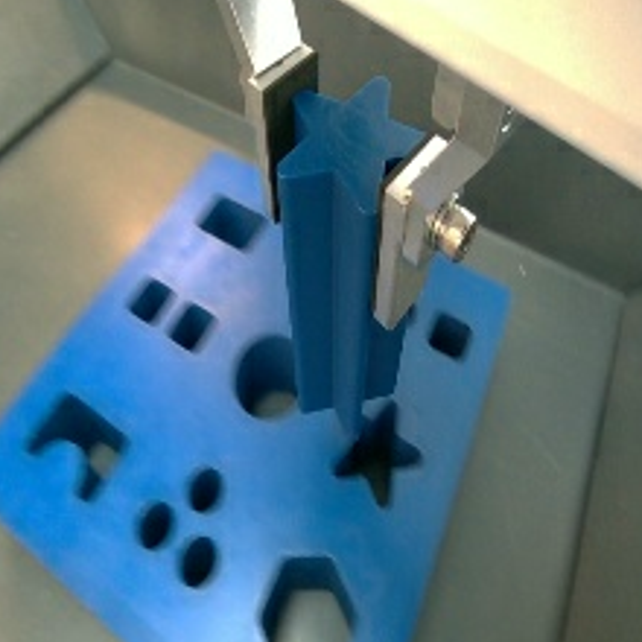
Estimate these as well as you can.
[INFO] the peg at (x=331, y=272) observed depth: 13.6 centimetres
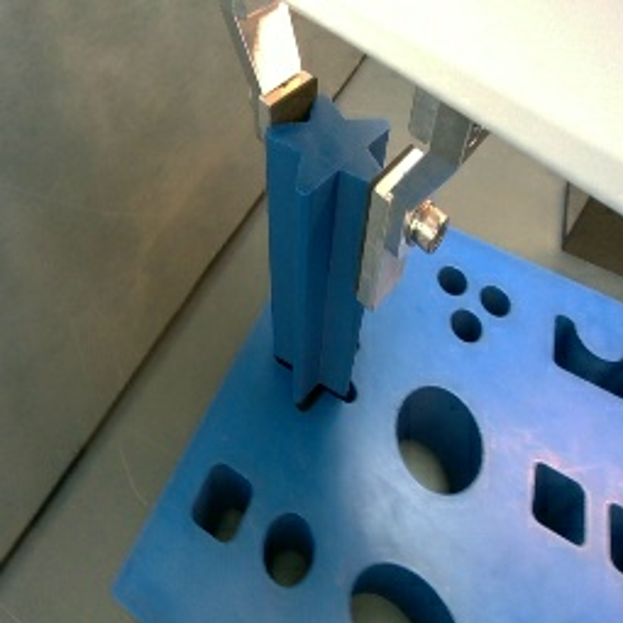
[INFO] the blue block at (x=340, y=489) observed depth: 17.1 centimetres
